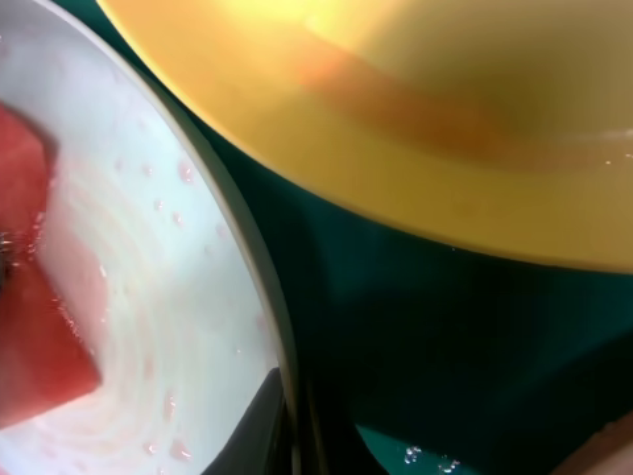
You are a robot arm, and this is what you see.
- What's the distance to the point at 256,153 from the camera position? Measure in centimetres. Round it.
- 7 cm.
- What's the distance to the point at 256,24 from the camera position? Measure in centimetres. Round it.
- 8 cm.
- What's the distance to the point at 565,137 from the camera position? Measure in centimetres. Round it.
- 7 cm.
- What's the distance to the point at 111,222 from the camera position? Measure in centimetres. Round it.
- 11 cm.
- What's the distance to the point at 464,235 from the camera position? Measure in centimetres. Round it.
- 6 cm.
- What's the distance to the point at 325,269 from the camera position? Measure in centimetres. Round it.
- 9 cm.
